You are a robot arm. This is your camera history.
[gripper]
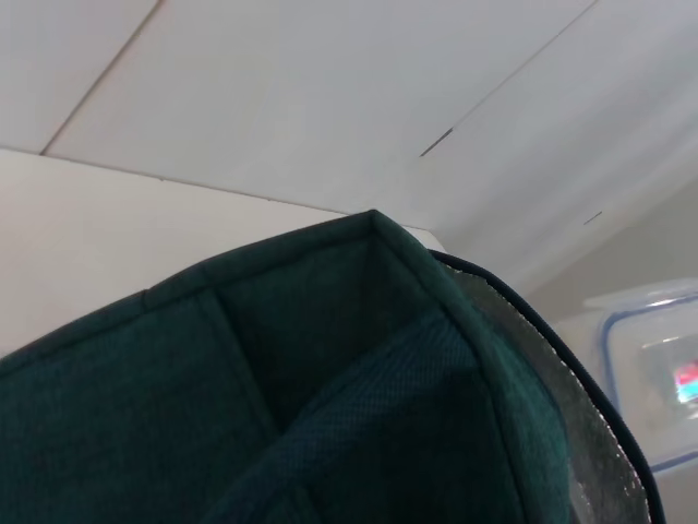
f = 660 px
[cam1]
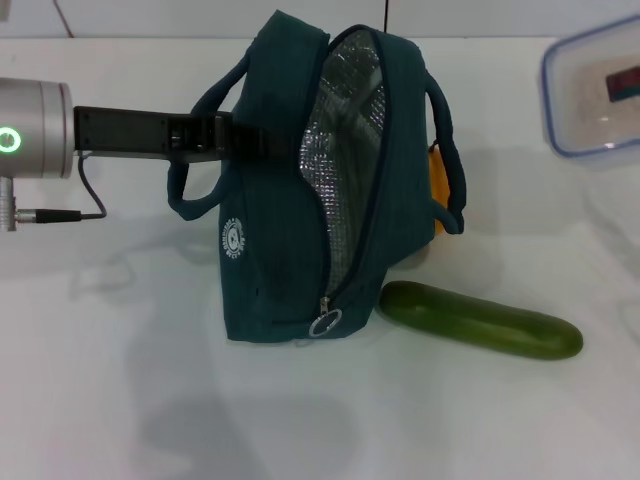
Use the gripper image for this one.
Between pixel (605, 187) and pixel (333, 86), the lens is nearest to pixel (333, 86).
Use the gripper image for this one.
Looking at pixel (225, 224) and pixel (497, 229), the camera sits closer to pixel (225, 224).
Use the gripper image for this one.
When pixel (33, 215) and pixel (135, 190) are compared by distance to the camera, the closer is pixel (33, 215).
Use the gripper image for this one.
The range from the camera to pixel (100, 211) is 44.2 cm.
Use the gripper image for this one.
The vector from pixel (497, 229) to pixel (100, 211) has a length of 73.0 cm.
